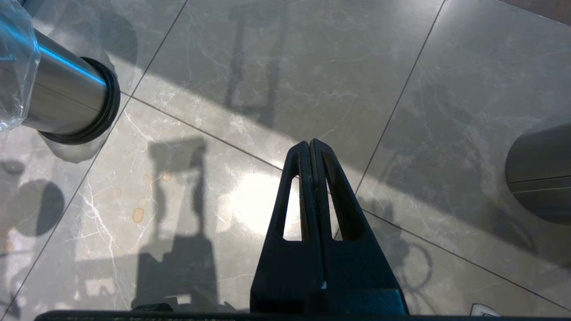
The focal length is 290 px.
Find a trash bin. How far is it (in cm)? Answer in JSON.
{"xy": [538, 162], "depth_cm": 54.2}
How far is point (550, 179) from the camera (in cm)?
51.7
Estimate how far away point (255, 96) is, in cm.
67.9
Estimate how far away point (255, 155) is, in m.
0.659
